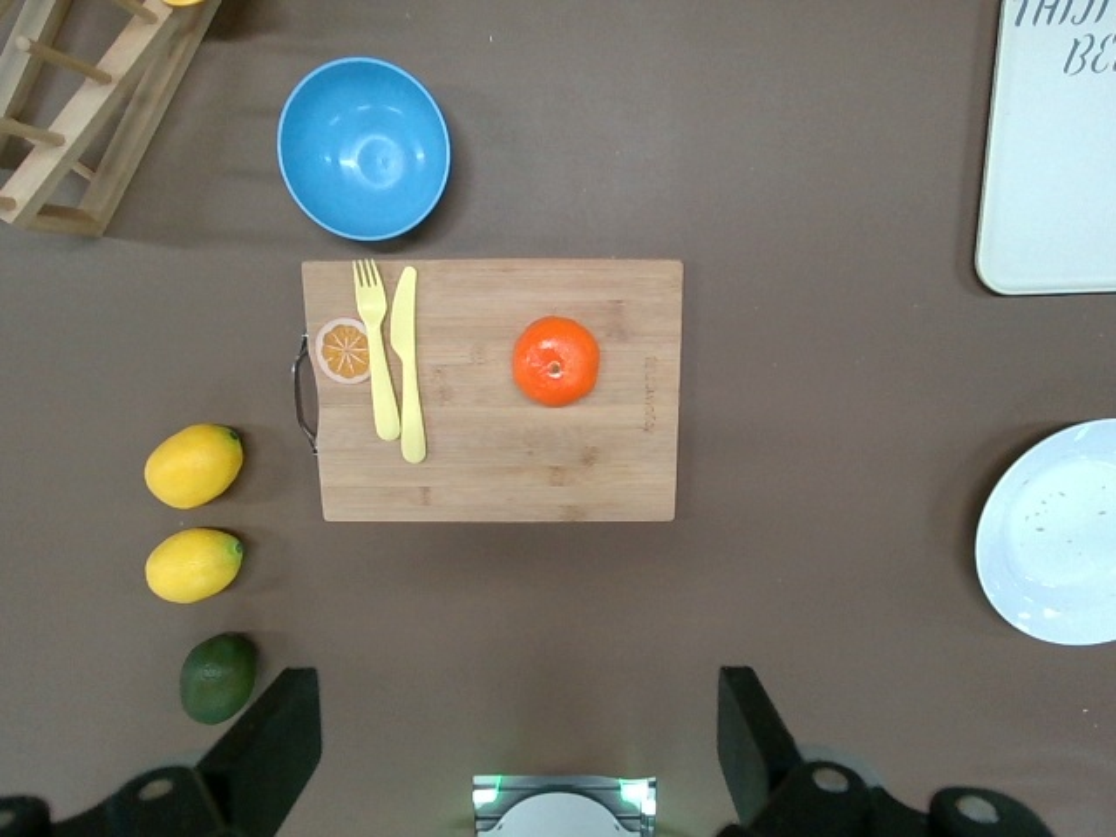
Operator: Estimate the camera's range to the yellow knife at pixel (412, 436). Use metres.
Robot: Approximately 0.613 m.
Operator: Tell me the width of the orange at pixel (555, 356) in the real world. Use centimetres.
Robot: Approximately 7.0 cm.
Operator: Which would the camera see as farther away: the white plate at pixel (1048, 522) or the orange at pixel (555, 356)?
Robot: The white plate.
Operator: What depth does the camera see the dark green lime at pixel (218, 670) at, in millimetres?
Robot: Approximately 624 mm.
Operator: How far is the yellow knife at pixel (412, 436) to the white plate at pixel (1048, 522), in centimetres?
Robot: Approximately 61.5 cm.
